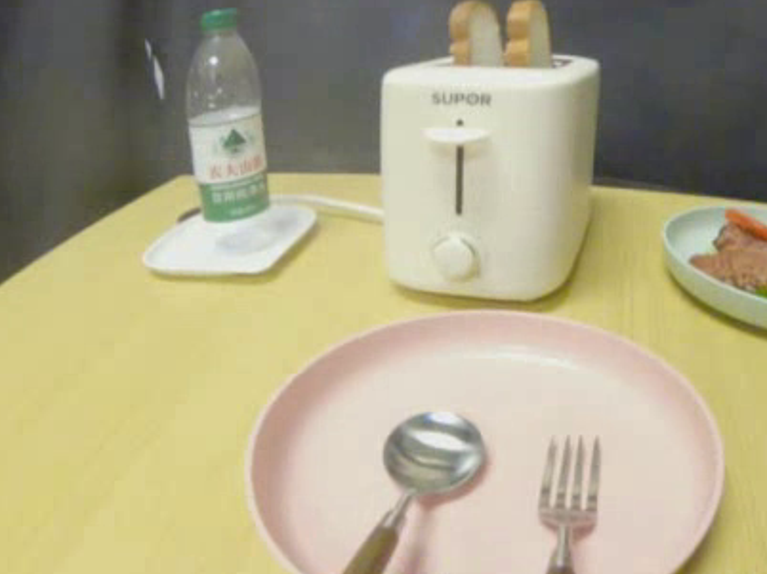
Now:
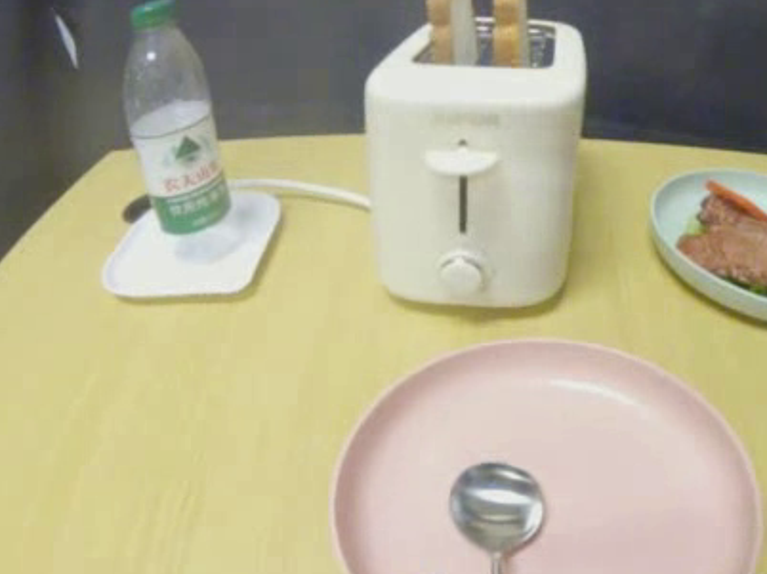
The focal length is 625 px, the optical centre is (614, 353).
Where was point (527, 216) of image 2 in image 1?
[523, 201]
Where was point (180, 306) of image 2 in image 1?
[204, 284]
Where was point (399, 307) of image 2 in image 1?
[401, 297]
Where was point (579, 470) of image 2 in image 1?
[534, 437]
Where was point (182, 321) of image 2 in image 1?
[200, 294]
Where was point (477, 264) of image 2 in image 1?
[471, 245]
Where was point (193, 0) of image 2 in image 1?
[264, 31]
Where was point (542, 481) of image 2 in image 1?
[484, 430]
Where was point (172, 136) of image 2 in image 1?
[222, 127]
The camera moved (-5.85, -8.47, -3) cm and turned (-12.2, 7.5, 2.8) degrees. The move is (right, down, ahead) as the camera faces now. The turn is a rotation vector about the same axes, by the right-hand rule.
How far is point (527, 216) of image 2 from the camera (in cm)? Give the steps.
Same point in image 1: (523, 201)
Lens distortion: too large to triangulate
Depth by eye ~ 35.3 cm
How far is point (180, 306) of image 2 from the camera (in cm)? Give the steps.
Same point in image 1: (204, 284)
Lens distortion: too large to triangulate
Depth by eye ~ 36.6 cm
